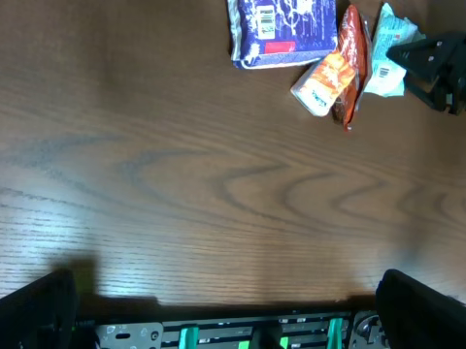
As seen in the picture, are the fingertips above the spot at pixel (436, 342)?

Yes.

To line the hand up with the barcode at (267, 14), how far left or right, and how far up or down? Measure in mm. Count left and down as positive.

-46, -80

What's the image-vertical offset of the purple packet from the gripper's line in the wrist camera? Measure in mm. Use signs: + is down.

-64

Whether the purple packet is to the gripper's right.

Yes.

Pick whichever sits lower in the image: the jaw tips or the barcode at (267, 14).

The jaw tips.

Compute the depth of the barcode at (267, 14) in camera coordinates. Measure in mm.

338

